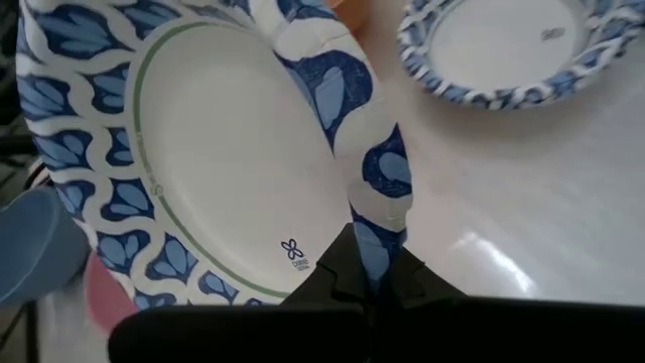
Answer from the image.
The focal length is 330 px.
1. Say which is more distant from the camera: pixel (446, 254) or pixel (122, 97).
pixel (446, 254)
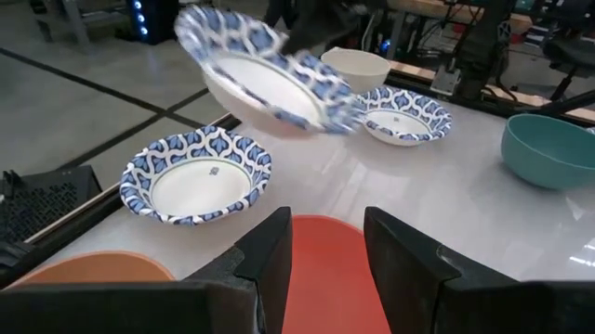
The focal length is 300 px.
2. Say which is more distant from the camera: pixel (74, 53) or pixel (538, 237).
pixel (74, 53)
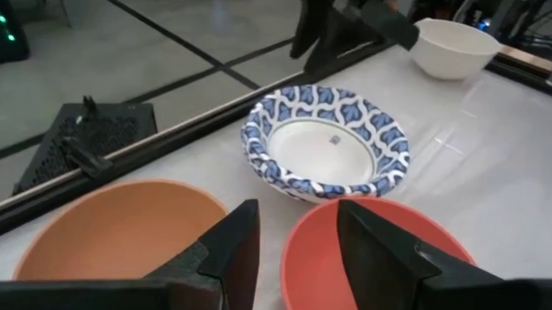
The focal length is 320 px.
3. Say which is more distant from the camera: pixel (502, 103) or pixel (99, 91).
pixel (99, 91)
